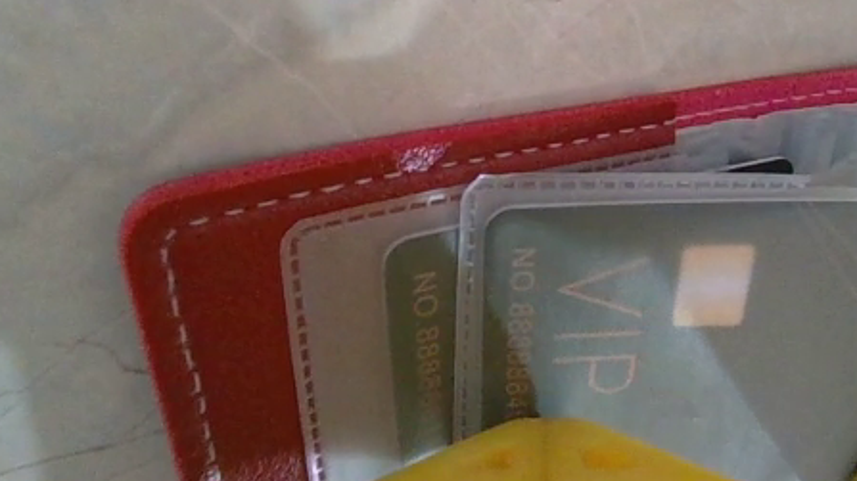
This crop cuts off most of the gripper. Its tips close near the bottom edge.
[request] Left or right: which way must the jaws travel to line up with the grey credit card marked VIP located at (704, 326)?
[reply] Right, no doubt.
